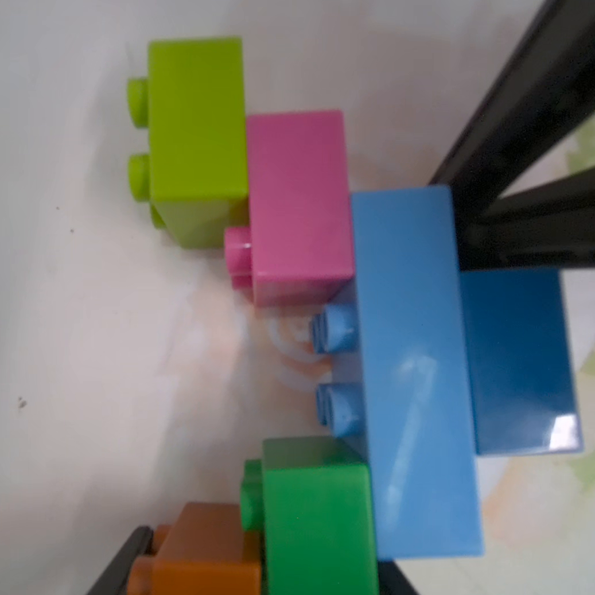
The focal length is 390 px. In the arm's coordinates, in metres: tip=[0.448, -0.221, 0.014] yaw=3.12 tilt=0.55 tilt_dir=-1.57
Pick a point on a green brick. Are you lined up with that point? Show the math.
Green brick: pixel (318, 512)
Spot straight below the gripper: (255, 549)
Offset right in the picture ≈ 0.013 m
Offset up in the picture ≈ 0.016 m
Picture right, in the arm's axes = (cos(yaw), sin(yaw)) = (cos(3.12), sin(3.12)) = (-1.000, 0.022)
Picture up, in the arm's axes = (-sin(yaw), cos(yaw)) = (-0.022, -1.000)
Move = offset right × picture right + offset up × picture up = 0.013 × (-1.000, 0.022) + 0.016 × (-0.022, -1.000) = (-0.013, -0.016) m
Target = tip + move = (0.448, -0.221) + (-0.013, -0.016) = (0.435, -0.237) m
Length of the move = √((-0.013)² + (-0.016)²) = 0.021 m
Lined up (within 0.02 m)? 0.021 ≥ 0.02, so no
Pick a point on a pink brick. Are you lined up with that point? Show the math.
Pink brick: pixel (299, 264)
Spot straight below the gripper: (255, 549)
Offset right in the picture ≈ 0.010 m
Offset up in the picture ≈ 0.062 m
Picture right, in the arm's axes = (cos(yaw), sin(yaw)) = (cos(3.12), sin(3.12)) = (-1.000, 0.022)
Picture up, in the arm's axes = (-sin(yaw), cos(yaw)) = (-0.022, -1.000)
Move = offset right × picture right + offset up × picture up = 0.010 × (-1.000, 0.022) + 0.062 × (-0.022, -1.000) = (-0.011, -0.062) m
Target = tip + move = (0.448, -0.221) + (-0.011, -0.062) = (0.437, -0.283) m
Length of the move = √((-0.011)² + (-0.062)²) = 0.063 m
Lined up (within 0.02 m)? 0.063 ≥ 0.02, so no
